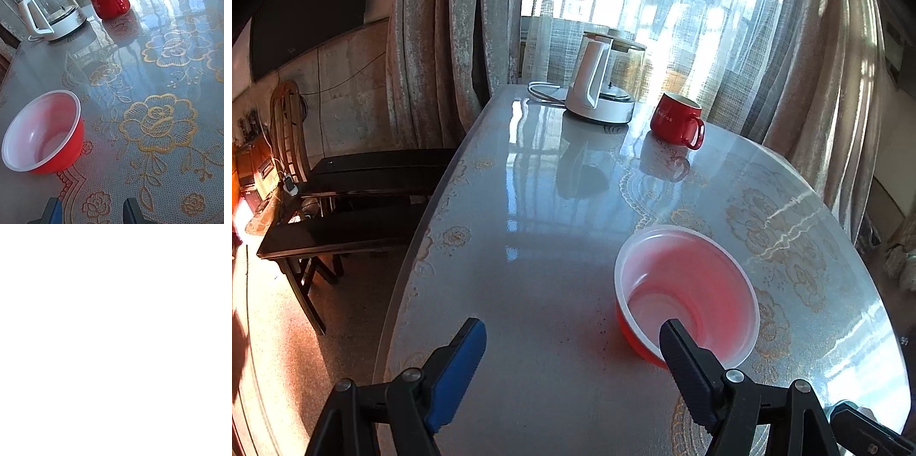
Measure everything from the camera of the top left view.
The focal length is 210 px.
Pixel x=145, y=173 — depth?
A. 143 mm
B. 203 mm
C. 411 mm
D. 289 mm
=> B. 203 mm
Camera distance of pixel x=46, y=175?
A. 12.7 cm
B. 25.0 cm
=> B. 25.0 cm
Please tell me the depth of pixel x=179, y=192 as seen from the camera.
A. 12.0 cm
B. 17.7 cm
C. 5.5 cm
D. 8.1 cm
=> B. 17.7 cm
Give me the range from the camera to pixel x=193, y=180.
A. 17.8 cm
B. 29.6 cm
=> A. 17.8 cm
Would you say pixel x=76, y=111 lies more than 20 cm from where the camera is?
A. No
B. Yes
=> B. Yes
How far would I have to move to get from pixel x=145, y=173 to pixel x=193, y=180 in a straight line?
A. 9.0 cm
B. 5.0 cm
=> B. 5.0 cm
